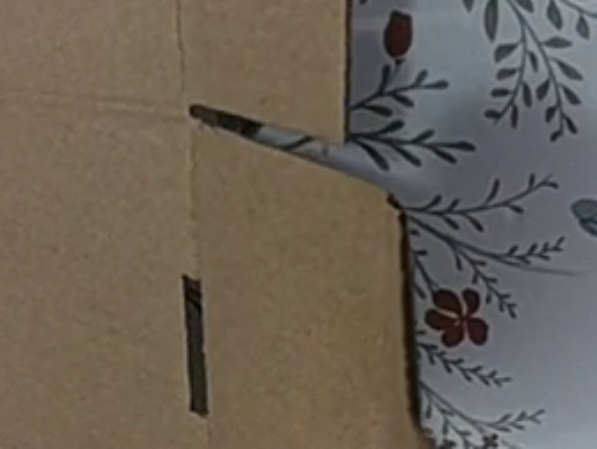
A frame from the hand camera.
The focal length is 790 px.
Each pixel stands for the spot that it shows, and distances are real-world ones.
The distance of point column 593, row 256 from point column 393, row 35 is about 63 mm.
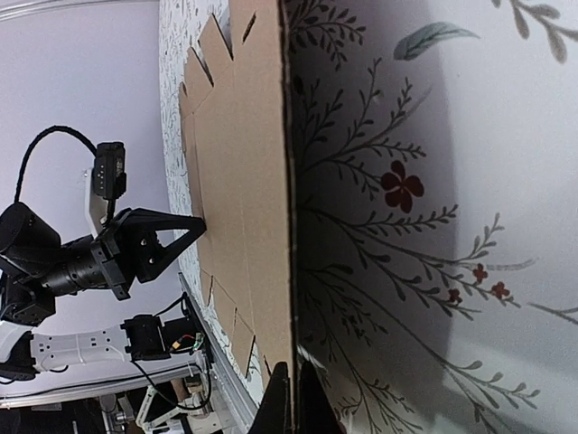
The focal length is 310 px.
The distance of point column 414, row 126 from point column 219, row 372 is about 502 mm.
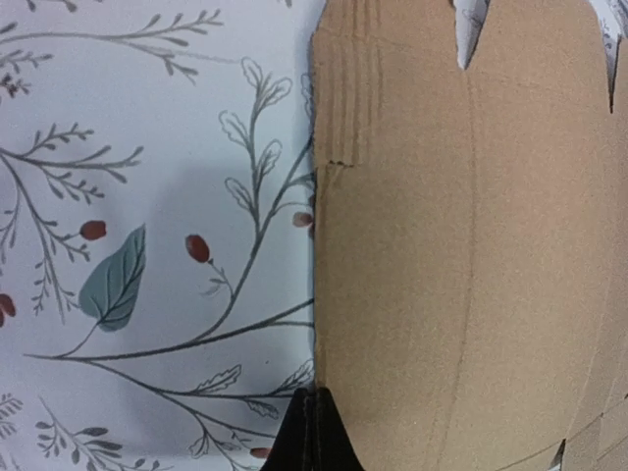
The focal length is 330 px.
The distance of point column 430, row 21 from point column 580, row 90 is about 80 mm.
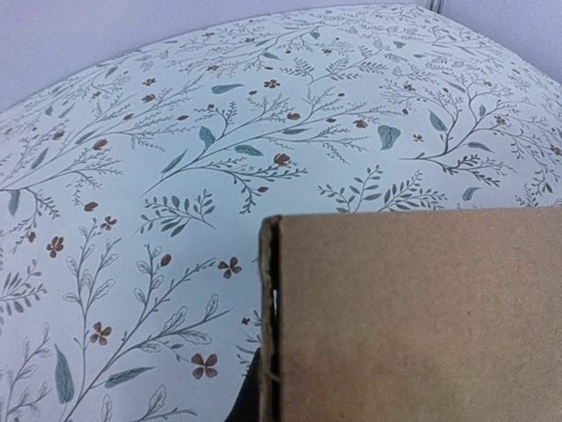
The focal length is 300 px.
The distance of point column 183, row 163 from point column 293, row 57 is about 196 mm.
